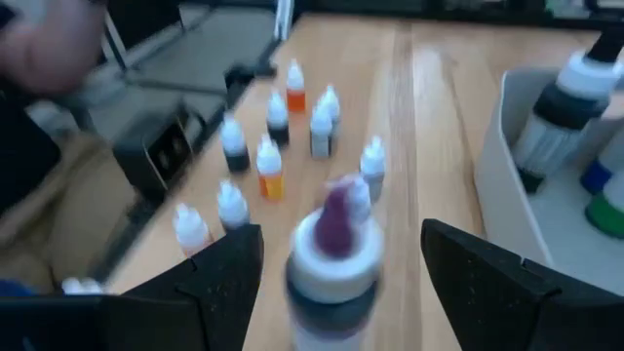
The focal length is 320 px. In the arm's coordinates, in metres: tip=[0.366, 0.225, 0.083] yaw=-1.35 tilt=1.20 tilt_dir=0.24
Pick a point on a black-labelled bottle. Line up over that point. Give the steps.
Black-labelled bottle: pixel (575, 97)
Where the gripper would land: (341, 335)
Error right in the image ~ 0.143 m
Error up in the image ~ 0.099 m
Image right, in the arm's axes = (cos(yaw), sin(yaw)) = (cos(-1.35), sin(-1.35)) = (0.219, -0.976)
Image up, in the arm's axes = (-sin(yaw), cos(yaw)) = (0.976, 0.219)
Move = error right * image right + error up * image up = 0.143 * (0.219, -0.976) + 0.099 * (0.976, 0.219) = (0.128, -0.118) m
New position = tip + move = (0.366, 0.225) + (0.128, -0.118) = (0.494, 0.107) m
Length of the move = sqrt(0.128**2 + (-0.118)**2) = 0.174 m
Already lined up (within 0.02 m)? 0.174 >= 0.02, so no
